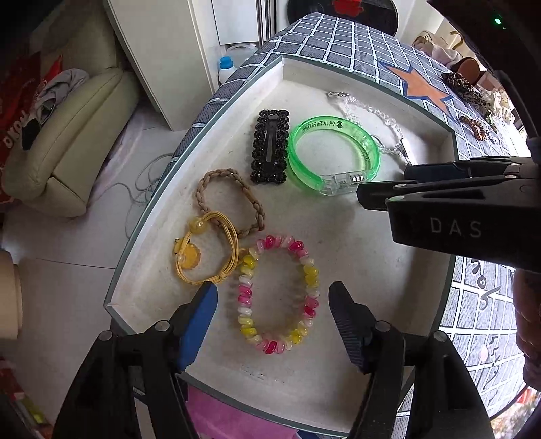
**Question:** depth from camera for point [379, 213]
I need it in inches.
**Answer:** 5.9 in, roughly.

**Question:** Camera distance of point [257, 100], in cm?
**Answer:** Around 18.3 cm.

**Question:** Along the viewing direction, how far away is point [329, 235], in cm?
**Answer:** The depth is 14.5 cm.

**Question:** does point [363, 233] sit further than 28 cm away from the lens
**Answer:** no

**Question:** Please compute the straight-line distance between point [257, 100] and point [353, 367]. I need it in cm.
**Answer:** Somewhere around 25.2 cm.

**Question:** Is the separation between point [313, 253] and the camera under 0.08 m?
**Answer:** no

